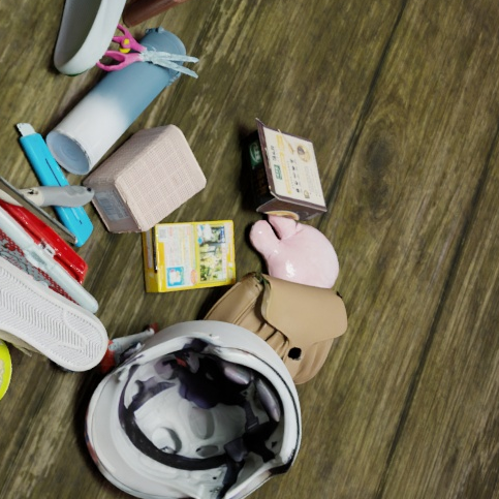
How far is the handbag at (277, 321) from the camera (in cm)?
128.1
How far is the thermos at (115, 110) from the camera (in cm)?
113.8
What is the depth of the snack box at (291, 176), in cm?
130.4
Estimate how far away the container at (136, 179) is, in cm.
115.0
